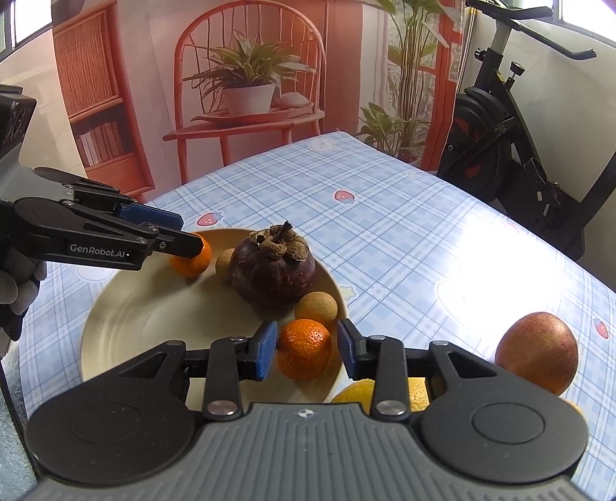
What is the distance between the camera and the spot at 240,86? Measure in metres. 0.683 m.
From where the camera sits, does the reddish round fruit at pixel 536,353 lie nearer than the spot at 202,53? Yes.
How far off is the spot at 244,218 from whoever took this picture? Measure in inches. 12.4 in.
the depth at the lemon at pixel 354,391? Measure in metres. 0.131 m.
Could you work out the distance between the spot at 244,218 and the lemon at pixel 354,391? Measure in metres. 0.230 m.
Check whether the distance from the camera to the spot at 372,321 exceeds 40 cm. No.
